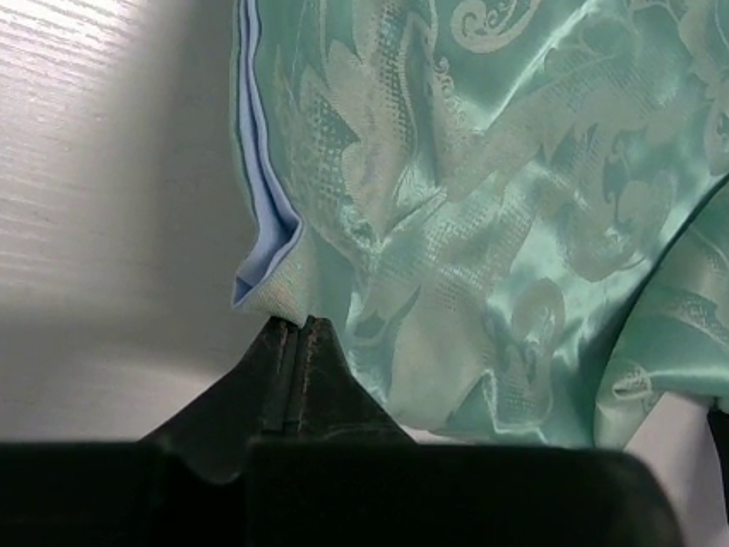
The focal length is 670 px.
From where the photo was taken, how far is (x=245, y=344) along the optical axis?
22.9 centimetres

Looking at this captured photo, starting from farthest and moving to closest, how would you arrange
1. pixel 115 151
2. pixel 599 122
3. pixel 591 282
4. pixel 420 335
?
pixel 591 282, pixel 599 122, pixel 420 335, pixel 115 151

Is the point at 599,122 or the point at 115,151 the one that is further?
the point at 599,122

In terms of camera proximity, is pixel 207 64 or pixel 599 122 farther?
pixel 599 122

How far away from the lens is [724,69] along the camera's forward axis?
1.135 ft

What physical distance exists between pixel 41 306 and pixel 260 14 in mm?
103

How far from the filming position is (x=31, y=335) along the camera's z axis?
0.610 feet

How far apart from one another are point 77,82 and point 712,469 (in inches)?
18.53

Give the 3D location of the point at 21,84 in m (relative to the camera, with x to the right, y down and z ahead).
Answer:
(-0.089, -0.049, 0.168)

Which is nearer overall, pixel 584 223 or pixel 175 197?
pixel 175 197

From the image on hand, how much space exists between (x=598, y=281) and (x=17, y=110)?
0.256m

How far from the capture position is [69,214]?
183 mm

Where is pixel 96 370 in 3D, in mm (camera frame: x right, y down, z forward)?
(-81, 29, 200)

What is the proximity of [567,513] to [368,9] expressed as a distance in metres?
0.198

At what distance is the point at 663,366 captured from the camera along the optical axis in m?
0.328

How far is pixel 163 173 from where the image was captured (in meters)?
0.196

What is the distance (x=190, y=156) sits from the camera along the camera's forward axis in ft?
0.654

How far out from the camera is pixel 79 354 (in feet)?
0.642

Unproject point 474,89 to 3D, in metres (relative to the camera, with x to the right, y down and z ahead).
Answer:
(0.039, -0.066, 0.242)

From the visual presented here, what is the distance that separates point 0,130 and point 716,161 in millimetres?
343

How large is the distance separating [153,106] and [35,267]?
0.056 m

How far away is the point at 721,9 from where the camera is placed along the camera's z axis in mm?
331

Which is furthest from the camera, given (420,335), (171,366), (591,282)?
(591,282)
